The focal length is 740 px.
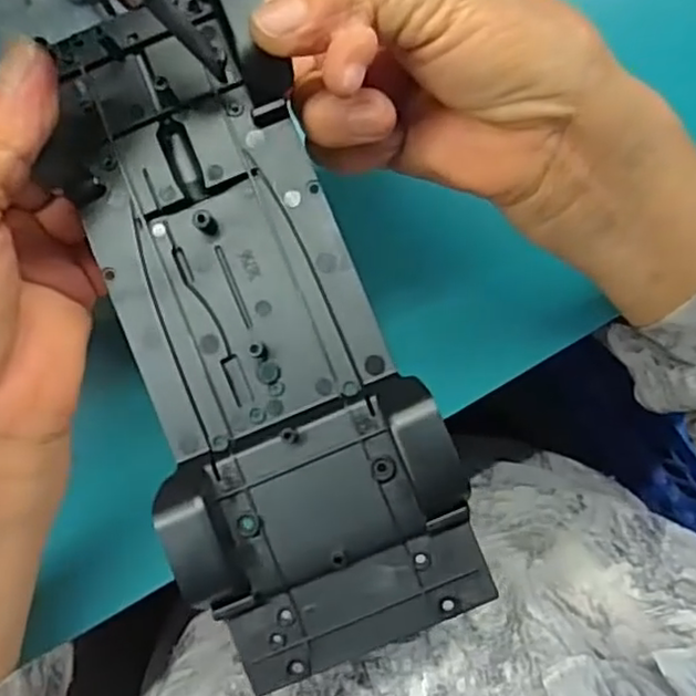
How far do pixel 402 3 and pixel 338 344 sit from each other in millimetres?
93

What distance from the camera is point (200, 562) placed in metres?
0.194

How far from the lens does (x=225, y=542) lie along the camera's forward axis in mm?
203

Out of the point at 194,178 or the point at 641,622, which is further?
the point at 641,622

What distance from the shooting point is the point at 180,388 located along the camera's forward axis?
0.706 feet

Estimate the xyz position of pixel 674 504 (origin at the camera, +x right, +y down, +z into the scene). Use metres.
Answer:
(0.377, 0.180, 0.835)

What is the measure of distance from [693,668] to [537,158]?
0.541 feet

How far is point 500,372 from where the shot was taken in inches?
12.78

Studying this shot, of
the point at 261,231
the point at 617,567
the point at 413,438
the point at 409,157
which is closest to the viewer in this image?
the point at 413,438

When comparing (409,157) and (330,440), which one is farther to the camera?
(409,157)

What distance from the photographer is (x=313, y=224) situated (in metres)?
0.214

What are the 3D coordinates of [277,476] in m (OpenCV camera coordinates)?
(-0.020, 0.036, 0.206)

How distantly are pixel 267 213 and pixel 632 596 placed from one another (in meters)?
0.180

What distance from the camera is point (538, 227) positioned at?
0.803 feet

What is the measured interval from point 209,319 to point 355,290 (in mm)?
43

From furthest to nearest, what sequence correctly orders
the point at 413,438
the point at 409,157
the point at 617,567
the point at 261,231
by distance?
the point at 617,567 → the point at 409,157 → the point at 261,231 → the point at 413,438

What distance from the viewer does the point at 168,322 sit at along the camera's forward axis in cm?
21.6

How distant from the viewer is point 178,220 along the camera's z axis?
0.219 m

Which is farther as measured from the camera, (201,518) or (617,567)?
(617,567)

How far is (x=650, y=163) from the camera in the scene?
9.01 inches

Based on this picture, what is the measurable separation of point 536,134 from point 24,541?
7.81 inches

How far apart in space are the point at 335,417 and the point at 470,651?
0.114 metres

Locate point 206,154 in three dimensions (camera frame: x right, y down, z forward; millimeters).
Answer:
(-42, -57, 220)
